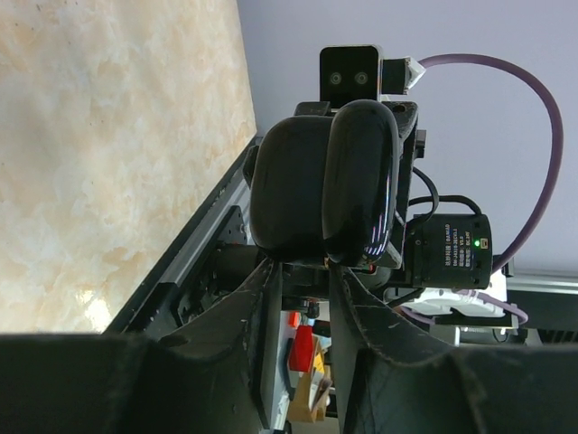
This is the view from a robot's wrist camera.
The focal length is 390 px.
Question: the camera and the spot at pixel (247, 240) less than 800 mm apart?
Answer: yes

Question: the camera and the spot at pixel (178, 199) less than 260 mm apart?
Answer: no

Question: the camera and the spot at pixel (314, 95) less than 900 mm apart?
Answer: yes

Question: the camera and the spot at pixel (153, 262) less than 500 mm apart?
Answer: yes

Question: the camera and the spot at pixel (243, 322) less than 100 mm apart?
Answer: yes

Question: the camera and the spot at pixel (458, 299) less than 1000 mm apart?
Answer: yes

